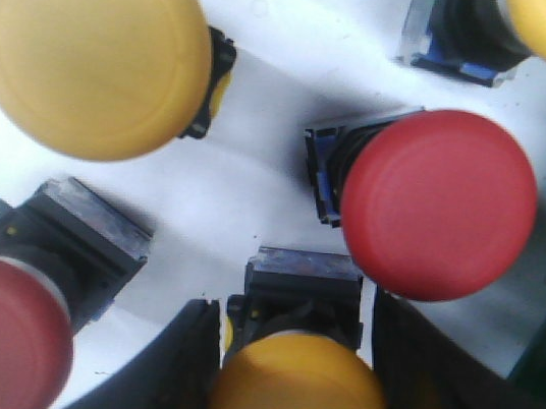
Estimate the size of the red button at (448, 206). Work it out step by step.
True span ≈ 3.8 cm
Opposite edges: (341, 206), (536, 206)
Span in pixels = 536 - 341 = 195 px
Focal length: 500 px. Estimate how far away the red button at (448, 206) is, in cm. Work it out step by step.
Depth = focal length × true span / span in pixels = 500 × 3.8 / 195 = 9.7 cm
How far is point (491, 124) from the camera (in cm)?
9.3
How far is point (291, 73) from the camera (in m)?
0.16
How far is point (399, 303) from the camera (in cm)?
12.0
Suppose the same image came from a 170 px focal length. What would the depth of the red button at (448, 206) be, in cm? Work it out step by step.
Depth = focal length × true span / span in pixels = 170 × 3.8 / 195 = 3.3 cm
